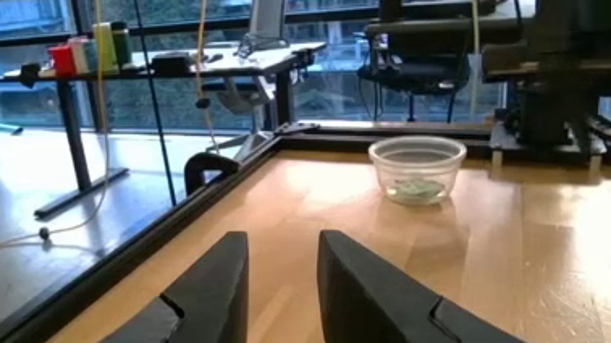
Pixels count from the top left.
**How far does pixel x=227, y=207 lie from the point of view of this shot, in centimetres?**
63.0

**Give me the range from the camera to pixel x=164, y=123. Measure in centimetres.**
361.2

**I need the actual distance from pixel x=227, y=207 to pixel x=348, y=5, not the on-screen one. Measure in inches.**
112.1

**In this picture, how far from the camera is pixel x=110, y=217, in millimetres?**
2769

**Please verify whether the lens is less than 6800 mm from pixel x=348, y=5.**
Yes

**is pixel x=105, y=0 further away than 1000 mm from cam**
Yes

